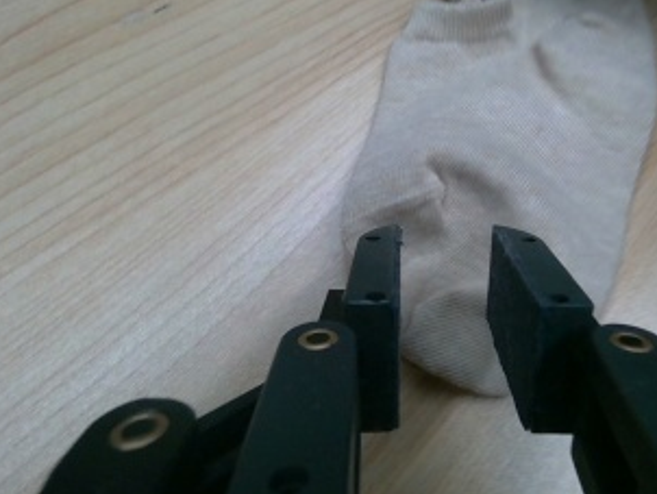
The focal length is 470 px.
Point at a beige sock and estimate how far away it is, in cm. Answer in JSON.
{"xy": [507, 142], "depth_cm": 12.9}
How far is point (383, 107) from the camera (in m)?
0.148
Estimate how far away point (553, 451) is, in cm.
11.0
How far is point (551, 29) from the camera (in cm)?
16.5
